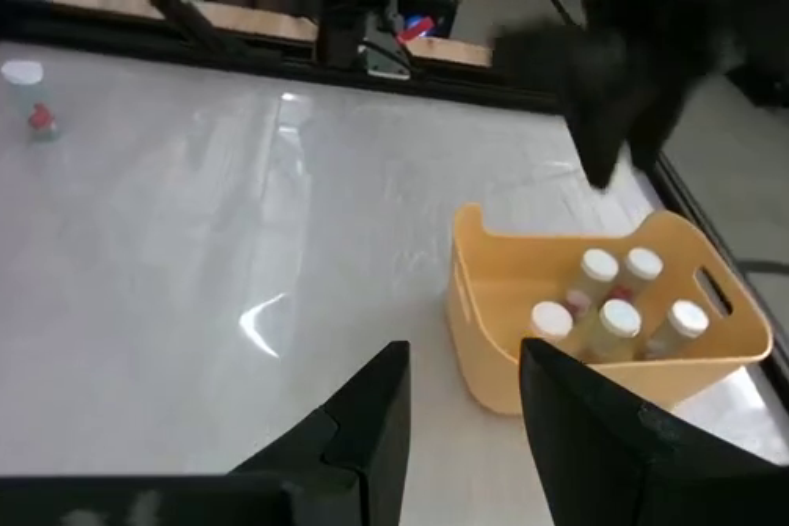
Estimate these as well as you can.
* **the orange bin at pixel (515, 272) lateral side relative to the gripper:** right
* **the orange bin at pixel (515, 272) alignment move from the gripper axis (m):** right 0.061 and down 0.082
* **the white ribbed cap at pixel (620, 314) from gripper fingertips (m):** 0.255
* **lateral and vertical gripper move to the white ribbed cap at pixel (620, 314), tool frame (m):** right 0.117 and down 0.082
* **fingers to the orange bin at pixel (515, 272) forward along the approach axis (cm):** 29.2
